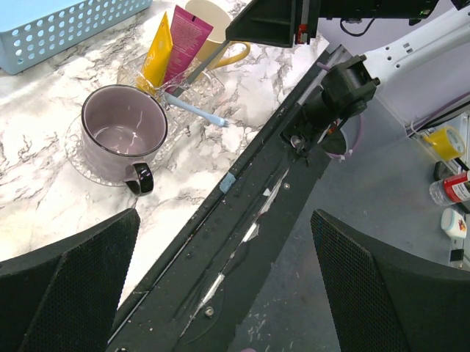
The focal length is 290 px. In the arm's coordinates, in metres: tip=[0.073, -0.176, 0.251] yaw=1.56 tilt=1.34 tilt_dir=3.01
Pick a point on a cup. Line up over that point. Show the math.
Cup: at (125, 122)
Going straight down, the gripper lands at: (139, 271)
Offset right in the image ~ -0.049 m
Offset up in the image ~ 0.179 m
Image right, in the arm's axes = (cos(yaw), sin(yaw)) = (cos(1.56), sin(1.56)) = (0.011, 1.000)
Image up, in the arm's axes = (-sin(yaw), cos(yaw)) = (-1.000, 0.011)
Move = offset right * image right + offset up * image up = -0.049 * (0.011, 1.000) + 0.179 * (-1.000, 0.011) = (-0.180, -0.047) m
New position = tip + move = (0.073, -0.176) + (-0.180, -0.047) = (-0.107, -0.223) m
Length of the move = sqrt((-0.180)**2 + (-0.047)**2) = 0.186 m
Lined up to begin with (within 0.02 m)? 0.186 >= 0.02, so no
